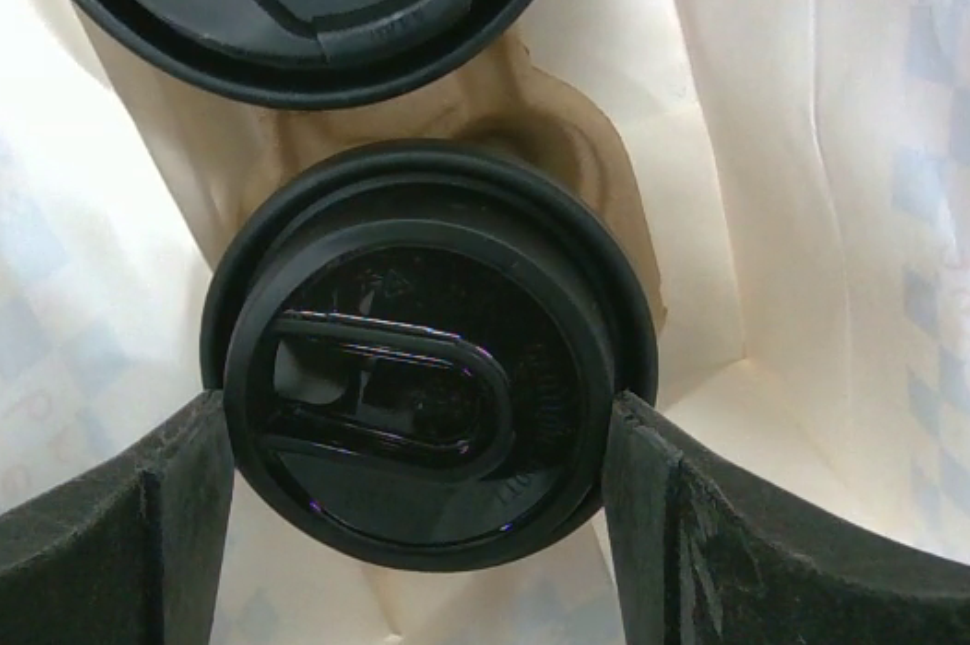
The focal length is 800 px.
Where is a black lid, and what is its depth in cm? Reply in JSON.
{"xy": [426, 323], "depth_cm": 13.7}
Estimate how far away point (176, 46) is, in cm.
14.1
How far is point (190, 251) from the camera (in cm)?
24.6
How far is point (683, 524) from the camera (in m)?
0.098
